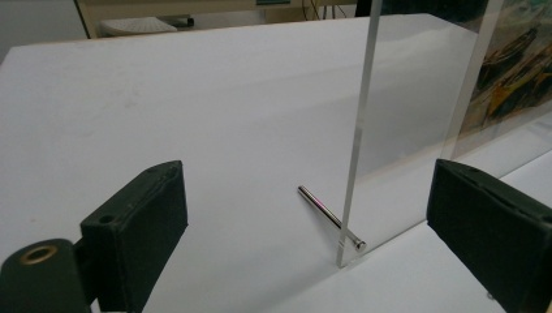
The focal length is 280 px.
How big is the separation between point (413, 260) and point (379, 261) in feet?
0.080

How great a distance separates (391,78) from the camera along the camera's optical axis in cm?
12.7

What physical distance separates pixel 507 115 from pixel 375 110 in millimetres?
151

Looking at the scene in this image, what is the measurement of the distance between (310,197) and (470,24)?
145 millimetres

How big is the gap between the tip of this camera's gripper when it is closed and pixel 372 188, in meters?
0.064

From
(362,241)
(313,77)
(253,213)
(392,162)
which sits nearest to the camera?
(392,162)

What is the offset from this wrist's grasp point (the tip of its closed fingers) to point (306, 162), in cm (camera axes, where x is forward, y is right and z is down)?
(14.3, 1.8, -0.2)

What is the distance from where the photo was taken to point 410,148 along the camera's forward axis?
0.532 feet

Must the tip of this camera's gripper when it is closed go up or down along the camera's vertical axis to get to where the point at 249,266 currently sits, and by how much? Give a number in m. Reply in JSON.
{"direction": "down", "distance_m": 0.063}

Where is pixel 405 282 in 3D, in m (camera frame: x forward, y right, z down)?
(0.180, 0.083, 0.080)

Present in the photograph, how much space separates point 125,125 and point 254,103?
0.436 feet

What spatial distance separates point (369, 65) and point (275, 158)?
150mm

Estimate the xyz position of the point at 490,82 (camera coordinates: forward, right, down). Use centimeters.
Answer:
(17.5, 13.3, -4.6)

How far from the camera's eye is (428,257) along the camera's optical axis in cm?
19.4

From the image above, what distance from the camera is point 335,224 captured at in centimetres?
20.7

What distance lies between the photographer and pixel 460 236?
0.084 meters

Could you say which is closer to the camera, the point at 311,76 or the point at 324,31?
the point at 311,76

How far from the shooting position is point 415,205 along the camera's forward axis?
20.0 centimetres

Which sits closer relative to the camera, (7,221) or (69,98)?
(7,221)

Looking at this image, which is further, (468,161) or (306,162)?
(306,162)

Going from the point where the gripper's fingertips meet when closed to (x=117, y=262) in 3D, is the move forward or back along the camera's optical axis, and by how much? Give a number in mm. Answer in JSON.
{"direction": "back", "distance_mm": 52}

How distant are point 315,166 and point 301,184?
2.7cm

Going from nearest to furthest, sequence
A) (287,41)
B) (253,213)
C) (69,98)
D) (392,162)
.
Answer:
(392,162) → (253,213) → (69,98) → (287,41)

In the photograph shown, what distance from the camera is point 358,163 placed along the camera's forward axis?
0.141 m

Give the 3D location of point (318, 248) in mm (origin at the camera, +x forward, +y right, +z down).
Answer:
(193, 29, 63)

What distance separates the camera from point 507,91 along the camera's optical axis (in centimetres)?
19.3

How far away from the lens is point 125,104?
11.61 inches
